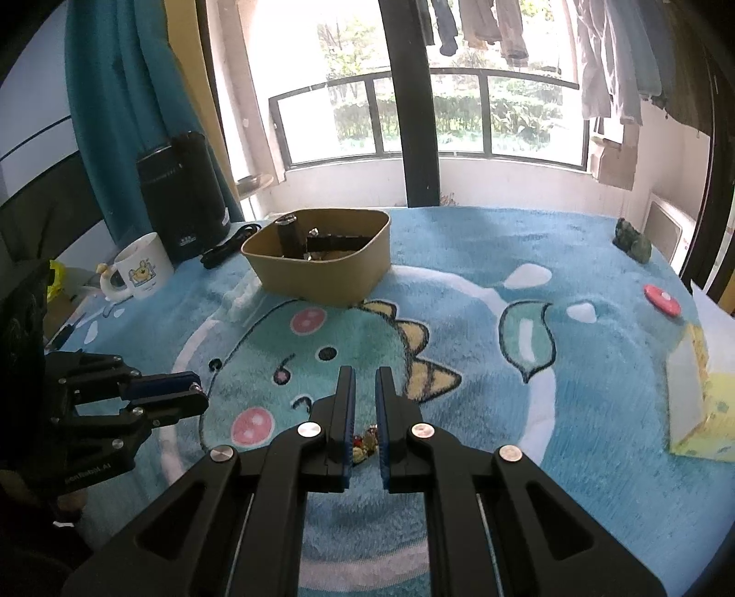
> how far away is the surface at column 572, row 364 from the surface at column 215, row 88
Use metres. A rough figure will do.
Around 0.74 m
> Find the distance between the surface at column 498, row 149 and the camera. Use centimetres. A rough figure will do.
Around 150 cm
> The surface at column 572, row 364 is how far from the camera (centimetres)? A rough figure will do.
Around 17 cm
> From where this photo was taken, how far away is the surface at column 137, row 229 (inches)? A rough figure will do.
Around 24 in
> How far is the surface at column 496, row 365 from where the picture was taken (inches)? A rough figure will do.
Around 7 in
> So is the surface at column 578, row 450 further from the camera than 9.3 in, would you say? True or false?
False
